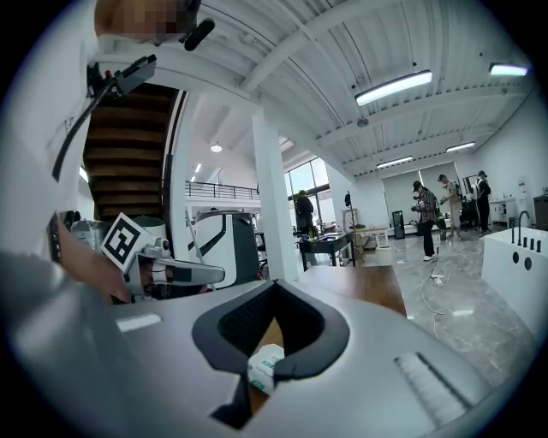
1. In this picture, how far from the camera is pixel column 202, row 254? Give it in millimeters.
1198 millimeters.
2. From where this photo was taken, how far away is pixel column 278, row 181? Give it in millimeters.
1346 millimeters.
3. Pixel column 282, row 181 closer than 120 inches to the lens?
Yes.
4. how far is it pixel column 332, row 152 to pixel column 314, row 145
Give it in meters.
1.057 meters.
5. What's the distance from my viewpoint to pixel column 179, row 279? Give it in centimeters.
14.1 centimeters.
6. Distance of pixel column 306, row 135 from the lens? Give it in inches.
89.6 inches.
